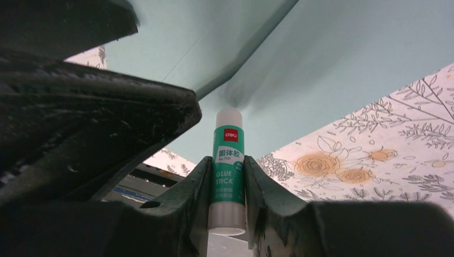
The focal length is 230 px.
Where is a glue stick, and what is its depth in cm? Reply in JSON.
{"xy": [227, 209], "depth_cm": 11.3}
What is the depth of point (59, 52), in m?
0.12
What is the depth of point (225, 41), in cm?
13.8
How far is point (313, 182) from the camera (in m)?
0.25
